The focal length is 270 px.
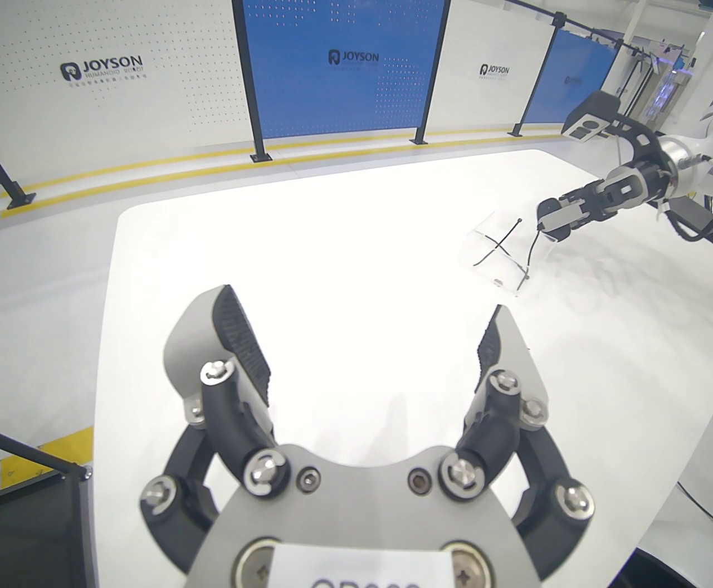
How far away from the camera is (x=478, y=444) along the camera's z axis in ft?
0.23

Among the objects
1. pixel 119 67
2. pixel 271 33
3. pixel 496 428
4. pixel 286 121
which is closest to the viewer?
pixel 496 428

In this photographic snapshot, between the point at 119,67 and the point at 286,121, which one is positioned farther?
the point at 286,121

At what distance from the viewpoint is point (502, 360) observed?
0.09 metres

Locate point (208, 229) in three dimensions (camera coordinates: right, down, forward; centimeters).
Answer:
(-20.8, -8.8, 35.3)

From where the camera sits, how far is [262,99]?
5.834 feet

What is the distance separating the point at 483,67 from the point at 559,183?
2607mm

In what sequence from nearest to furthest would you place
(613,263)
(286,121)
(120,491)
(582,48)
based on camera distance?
1. (120,491)
2. (613,263)
3. (286,121)
4. (582,48)

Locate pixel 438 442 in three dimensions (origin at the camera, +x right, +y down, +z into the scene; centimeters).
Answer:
(5.8, 11.4, 20.2)

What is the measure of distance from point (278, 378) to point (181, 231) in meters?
0.26

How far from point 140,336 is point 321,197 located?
31.5 cm

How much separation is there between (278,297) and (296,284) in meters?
0.03

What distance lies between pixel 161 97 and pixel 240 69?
50.3 centimetres

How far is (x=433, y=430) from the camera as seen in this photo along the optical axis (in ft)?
0.68

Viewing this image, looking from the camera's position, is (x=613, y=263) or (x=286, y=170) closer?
(x=613, y=263)

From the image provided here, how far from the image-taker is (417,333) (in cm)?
26.9

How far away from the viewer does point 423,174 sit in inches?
21.14

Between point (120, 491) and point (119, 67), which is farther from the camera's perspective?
point (119, 67)

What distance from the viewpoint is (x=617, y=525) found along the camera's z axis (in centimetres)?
16.9

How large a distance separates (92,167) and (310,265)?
221.0 cm

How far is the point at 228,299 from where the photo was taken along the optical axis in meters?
0.10

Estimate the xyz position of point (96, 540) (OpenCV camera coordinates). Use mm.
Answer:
(-162, 150, 141)

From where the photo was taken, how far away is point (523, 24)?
213.8 centimetres
